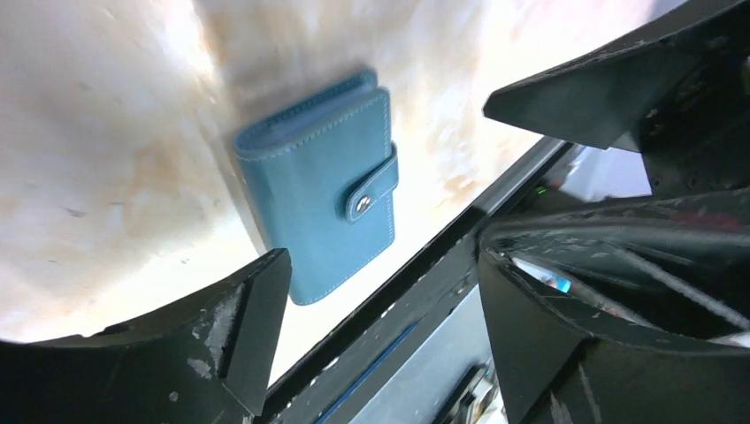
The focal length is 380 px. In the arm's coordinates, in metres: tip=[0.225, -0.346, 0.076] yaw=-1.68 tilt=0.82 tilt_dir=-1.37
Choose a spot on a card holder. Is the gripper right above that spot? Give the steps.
Card holder: at (318, 199)
Where the gripper would land: (312, 214)
Gap right in the picture ≈ 0.004 m
Gap up in the picture ≈ 0.007 m
Picture right, in the arm's axes = (cos(yaw), sin(yaw)) = (cos(-1.68), sin(-1.68)) = (-0.109, -0.994)
Picture up, in the arm's axes = (-sin(yaw), cos(yaw)) = (0.994, -0.109)
Move = gap right * picture right + gap up * picture up = 0.004 * (-0.109, -0.994) + 0.007 * (0.994, -0.109) = (0.007, -0.005) m
Goal = tip + move = (0.225, -0.346) + (0.007, -0.005) = (0.232, -0.351) m
Length of the move = sqrt(0.007^2 + (-0.005)^2) = 0.009 m
Lined up (within 0.02 m)? 0.009 < 0.02, so yes
